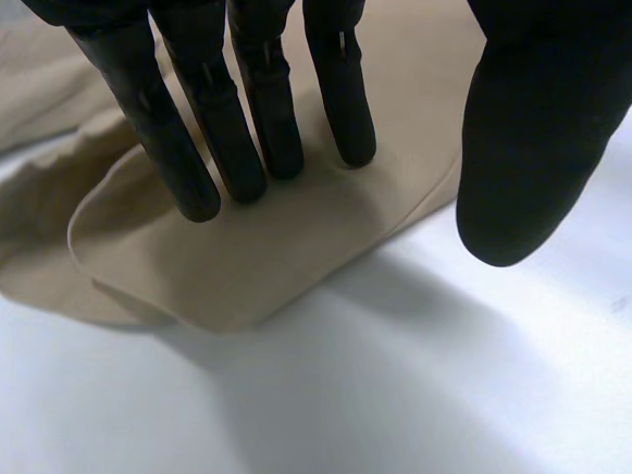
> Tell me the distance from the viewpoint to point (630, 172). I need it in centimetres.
Point (630, 172) has a depth from the camera of 24.6 centimetres.
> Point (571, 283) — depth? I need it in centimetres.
Looking through the camera, point (571, 283) is about 22.0 centimetres away.
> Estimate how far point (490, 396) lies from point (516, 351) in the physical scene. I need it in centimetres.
The 3D distance between point (516, 351) and point (490, 396) comes to 2.6 centimetres.
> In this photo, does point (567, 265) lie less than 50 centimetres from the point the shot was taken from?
Yes.
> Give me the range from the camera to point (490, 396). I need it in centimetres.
Point (490, 396) appears at a camera distance of 19.9 centimetres.
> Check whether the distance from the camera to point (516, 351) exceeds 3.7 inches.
Yes.
